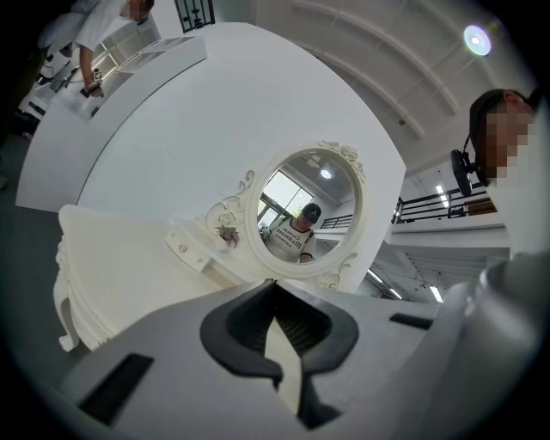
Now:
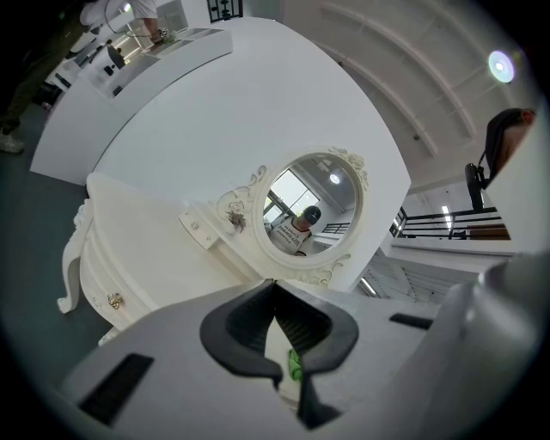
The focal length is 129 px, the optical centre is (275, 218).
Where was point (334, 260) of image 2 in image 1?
[341, 262]
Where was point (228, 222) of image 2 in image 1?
[219, 238]
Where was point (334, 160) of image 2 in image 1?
[325, 154]
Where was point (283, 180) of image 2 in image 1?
[274, 181]
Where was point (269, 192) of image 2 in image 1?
[261, 195]
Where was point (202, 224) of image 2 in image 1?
[190, 245]
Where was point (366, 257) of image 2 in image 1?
[372, 254]
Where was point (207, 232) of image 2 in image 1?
[197, 253]
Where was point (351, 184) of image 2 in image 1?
[346, 177]
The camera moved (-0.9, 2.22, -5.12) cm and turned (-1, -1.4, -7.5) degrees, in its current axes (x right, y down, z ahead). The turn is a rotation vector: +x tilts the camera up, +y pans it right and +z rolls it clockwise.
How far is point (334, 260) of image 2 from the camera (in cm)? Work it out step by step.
In image 1: (341, 262)
Lens distortion: too large to triangulate
Depth by eye ≈ 57.6 cm
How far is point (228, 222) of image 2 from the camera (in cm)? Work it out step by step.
In image 1: (219, 238)
Lens distortion: small
Corrected for the turn = (219, 238) rotated by (1, 1.4, 7.5) degrees = (221, 228)
Shift in x = 221 - 228 = -7 px, too small to triangulate
Depth by eye ≈ 47.7 cm
